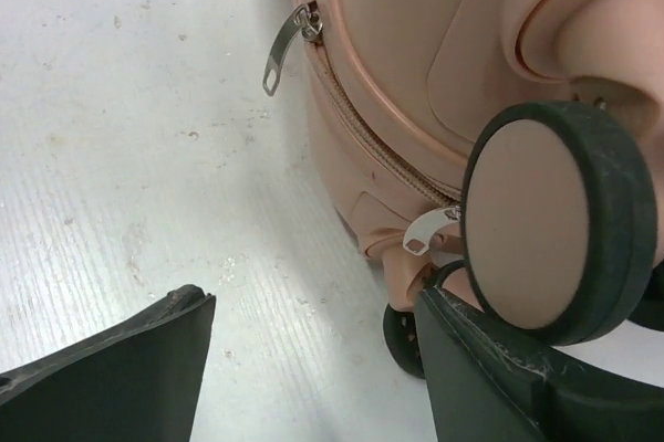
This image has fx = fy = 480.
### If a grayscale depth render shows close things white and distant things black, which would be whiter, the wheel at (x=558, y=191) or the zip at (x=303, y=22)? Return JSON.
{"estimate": "the wheel"}

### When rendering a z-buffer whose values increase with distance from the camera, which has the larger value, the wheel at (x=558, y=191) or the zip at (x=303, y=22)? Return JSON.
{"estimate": "the zip"}

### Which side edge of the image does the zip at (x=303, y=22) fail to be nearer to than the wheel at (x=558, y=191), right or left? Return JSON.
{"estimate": "right"}

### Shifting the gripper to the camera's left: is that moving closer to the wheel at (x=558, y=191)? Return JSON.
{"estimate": "no"}

